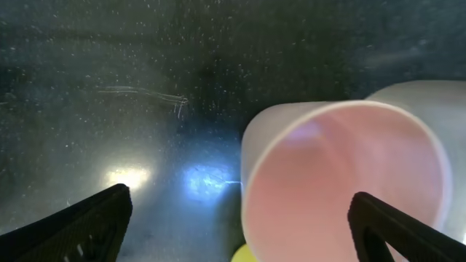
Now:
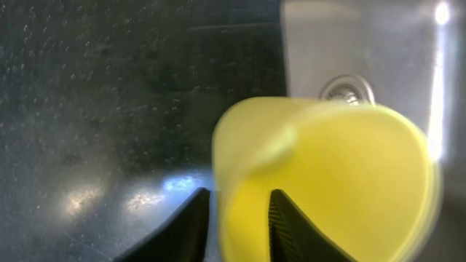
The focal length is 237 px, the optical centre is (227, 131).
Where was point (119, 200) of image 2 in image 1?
out of view
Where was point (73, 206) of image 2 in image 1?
out of view
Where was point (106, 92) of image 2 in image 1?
[156, 216]
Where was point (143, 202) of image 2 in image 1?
out of view
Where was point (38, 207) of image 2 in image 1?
out of view
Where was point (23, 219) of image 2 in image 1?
out of view
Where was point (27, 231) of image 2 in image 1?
out of view
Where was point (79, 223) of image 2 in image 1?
out of view
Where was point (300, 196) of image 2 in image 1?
out of view
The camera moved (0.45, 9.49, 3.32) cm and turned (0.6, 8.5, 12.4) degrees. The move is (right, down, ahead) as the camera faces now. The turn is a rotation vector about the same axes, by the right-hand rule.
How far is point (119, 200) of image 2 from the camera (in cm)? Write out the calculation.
In image 1: out of view, so can't triangulate
Estimated depth ≈ 13.4 cm
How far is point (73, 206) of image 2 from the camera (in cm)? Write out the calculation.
In image 1: out of view, so can't triangulate
Estimated depth ≈ 12.8 cm
